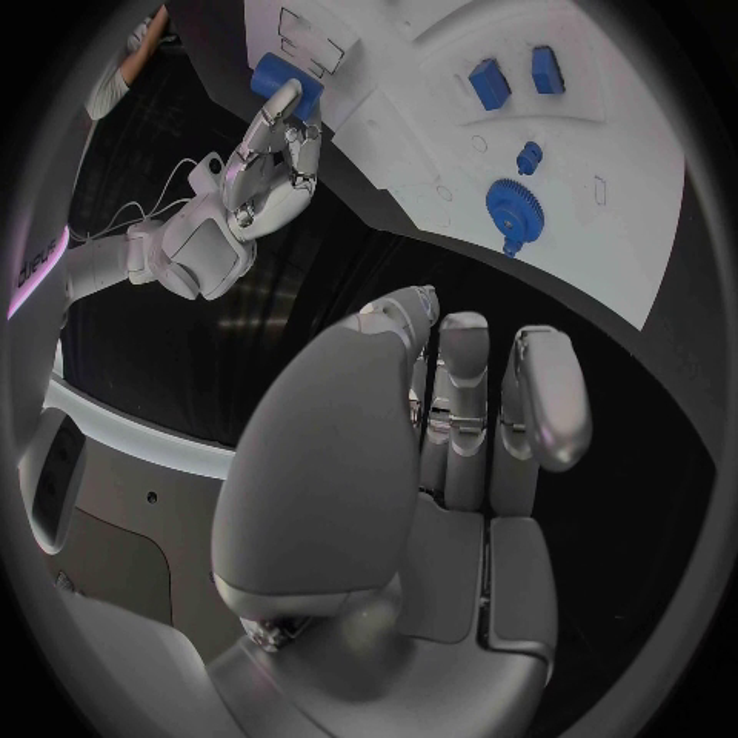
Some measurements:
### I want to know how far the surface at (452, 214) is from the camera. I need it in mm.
241

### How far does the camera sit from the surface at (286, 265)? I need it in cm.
84.5

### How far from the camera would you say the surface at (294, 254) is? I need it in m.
0.836

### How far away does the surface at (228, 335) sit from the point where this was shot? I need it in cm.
84.7

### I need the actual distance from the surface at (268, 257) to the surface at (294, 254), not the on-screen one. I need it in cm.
11.8

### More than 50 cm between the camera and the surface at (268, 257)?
Yes

